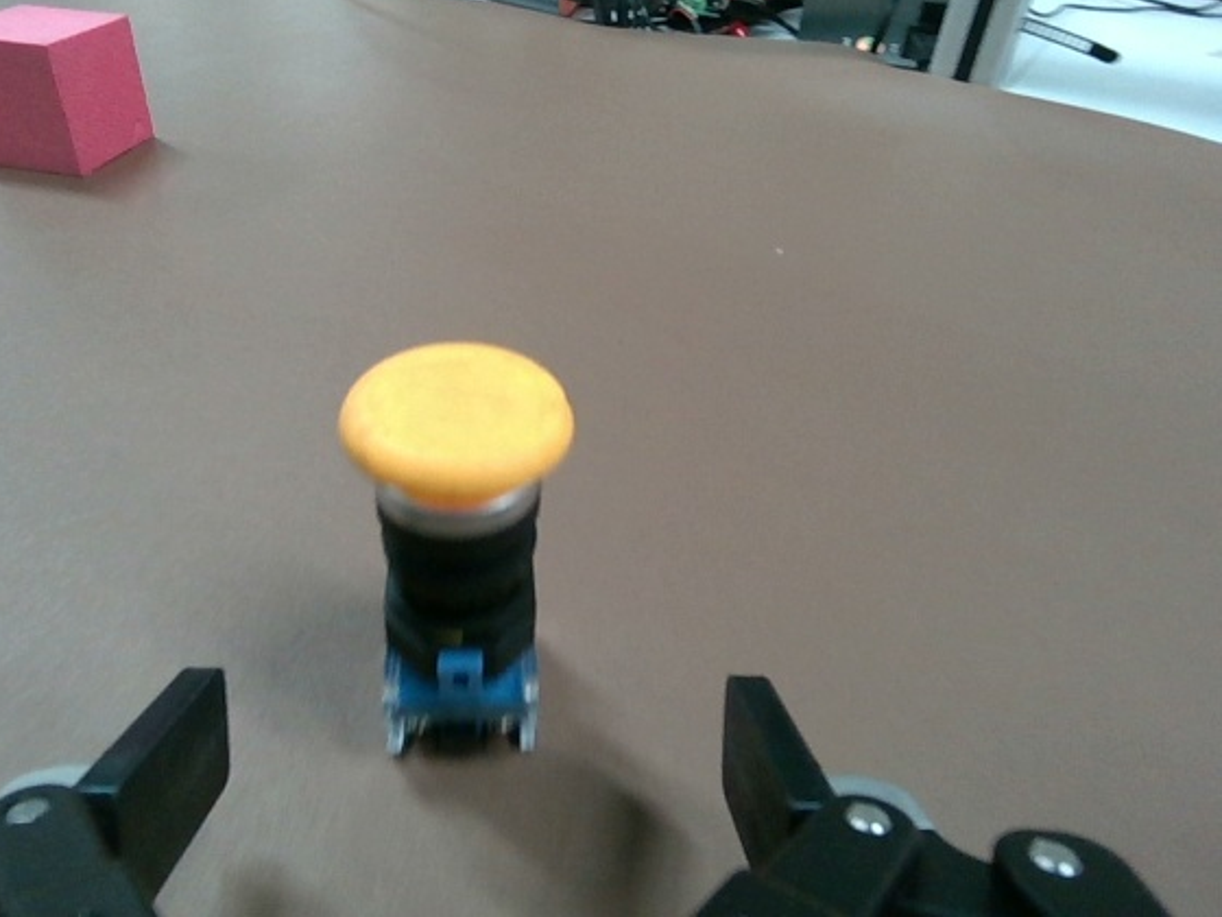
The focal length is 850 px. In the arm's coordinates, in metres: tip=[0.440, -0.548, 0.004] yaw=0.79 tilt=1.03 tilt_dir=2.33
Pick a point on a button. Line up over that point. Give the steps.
Button: pixel (457, 546)
Going straight down, the gripper lands at: (477, 722)
Error right in the image ≈ -0.003 m
Error up in the image ≈ 0.001 m
Image right, in the arm's axes = (cos(yaw), sin(yaw)) = (cos(0.79), sin(0.79)) = (0.704, 0.710)
Image up, in the arm's axes = (-sin(yaw), cos(yaw)) = (-0.710, 0.704)
Move = error right × image right + error up × image up = -0.003 × (0.704, 0.710) + 0.001 × (-0.710, 0.704) = (-0.003, -0.001) m
Target = tip + move = (0.440, -0.548) + (-0.003, -0.001) = (0.437, -0.549) m
Distance to move = √((-0.003)² + (-0.001)²) = 0.003 m
Already lined up (within 0.02 m)? 0.003 < 0.02, so yes
